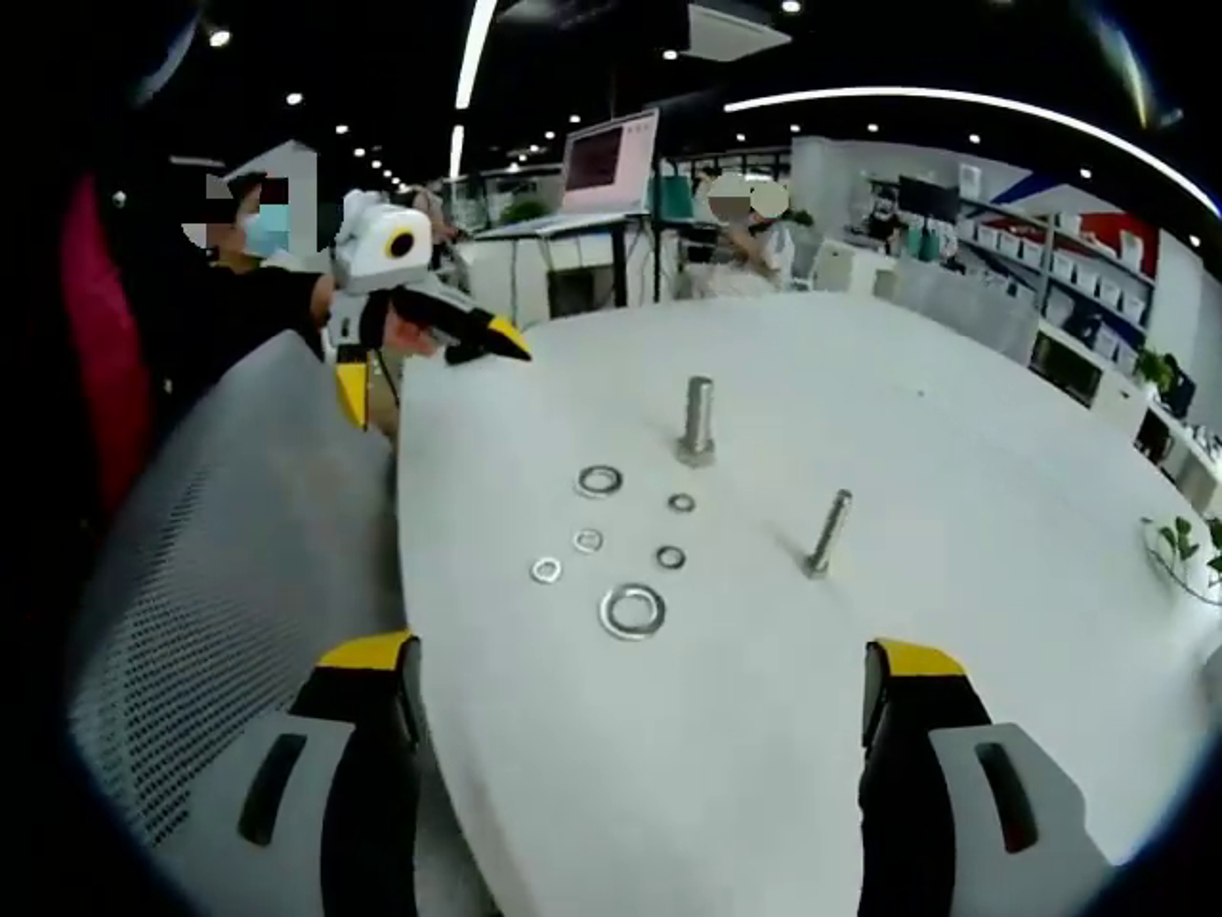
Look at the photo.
Prompt: Which is closer: the large bolt at pixel [694, 449], the washer at pixel [634, 591]?
Response: washer

Prompt: Wider than 2 centimetres? I mean the washer at pixel [634, 591]. (yes/no)
Response: yes

